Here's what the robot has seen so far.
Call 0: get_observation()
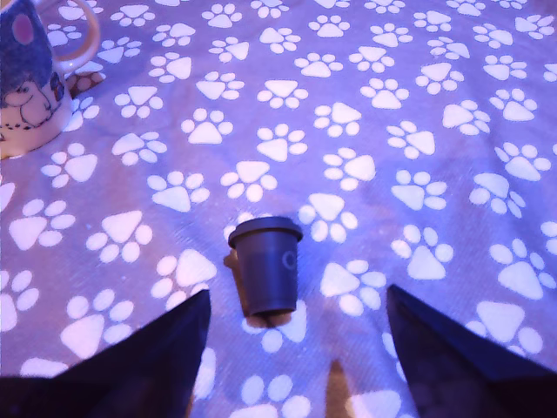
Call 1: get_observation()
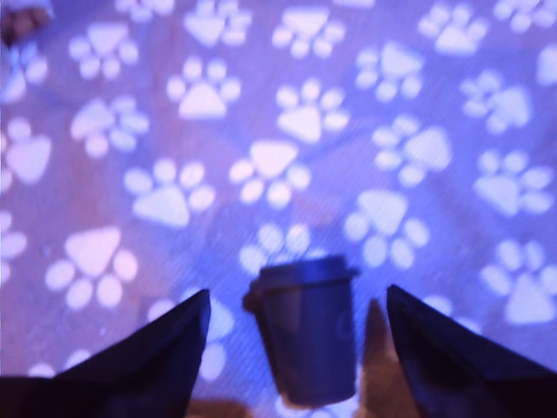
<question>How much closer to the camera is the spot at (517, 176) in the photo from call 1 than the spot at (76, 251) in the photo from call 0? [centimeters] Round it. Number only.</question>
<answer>4</answer>
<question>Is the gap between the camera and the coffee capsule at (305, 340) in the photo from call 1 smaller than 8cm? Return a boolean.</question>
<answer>False</answer>
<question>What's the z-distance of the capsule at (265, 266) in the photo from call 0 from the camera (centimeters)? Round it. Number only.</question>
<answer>17</answer>
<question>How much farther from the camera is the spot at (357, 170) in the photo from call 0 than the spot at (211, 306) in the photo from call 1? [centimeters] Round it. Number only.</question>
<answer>10</answer>
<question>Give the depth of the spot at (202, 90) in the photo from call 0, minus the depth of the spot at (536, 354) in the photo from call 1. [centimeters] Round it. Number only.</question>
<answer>14</answer>
